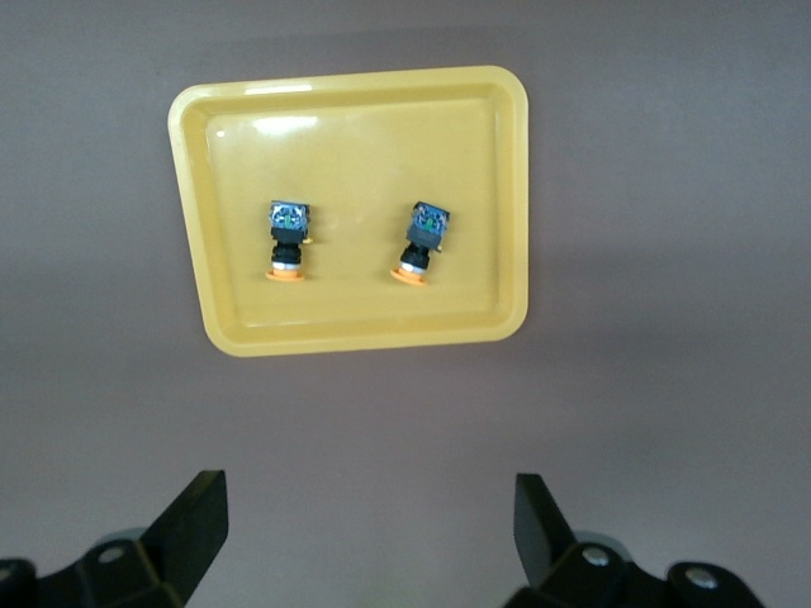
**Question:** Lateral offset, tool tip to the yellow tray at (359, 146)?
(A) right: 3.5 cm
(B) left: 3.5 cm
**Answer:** B

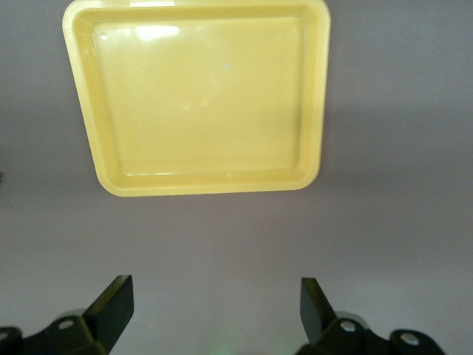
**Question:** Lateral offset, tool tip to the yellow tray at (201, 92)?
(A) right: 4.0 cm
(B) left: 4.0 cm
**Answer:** B

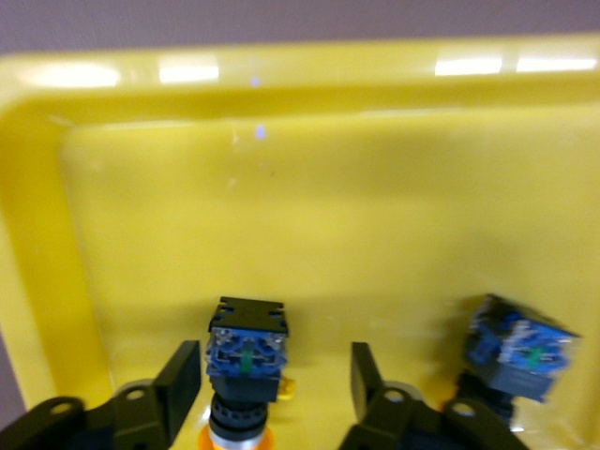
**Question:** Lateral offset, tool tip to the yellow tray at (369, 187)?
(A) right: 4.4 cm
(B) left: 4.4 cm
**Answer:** A

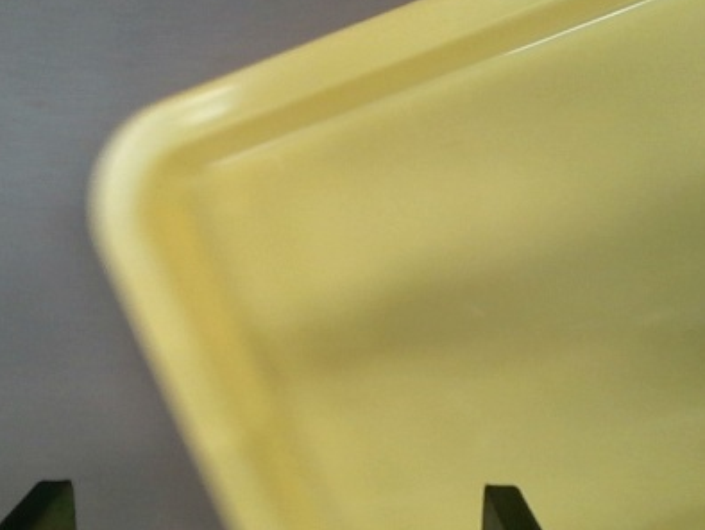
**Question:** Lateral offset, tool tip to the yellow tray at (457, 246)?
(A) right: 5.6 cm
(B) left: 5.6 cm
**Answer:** A

